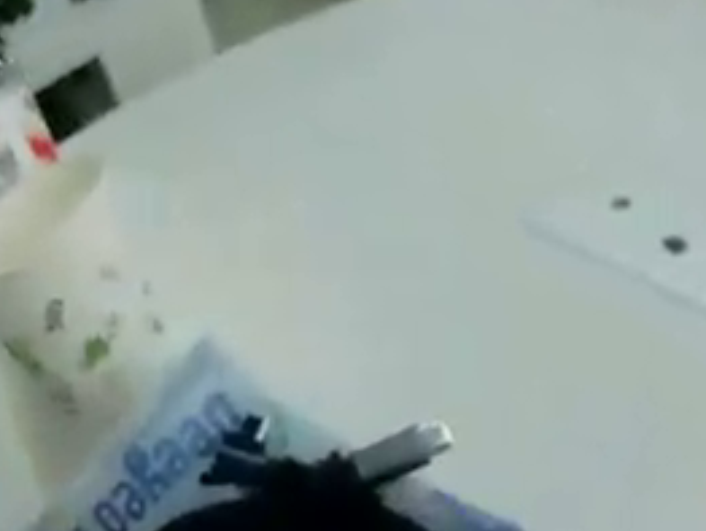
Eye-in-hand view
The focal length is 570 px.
| which nearer pixel [30, 47] or pixel [440, 295] | pixel [440, 295] |
| closest between pixel [327, 429] and pixel [165, 52] | pixel [327, 429] |
| pixel [542, 456] distance from viewpoint | 145mm |
| depth at pixel [467, 481] | 145mm |
| lens-to-pixel [559, 165] distance | 255mm |
| real distance pixel [467, 481] to pixel [327, 429] | 48mm |
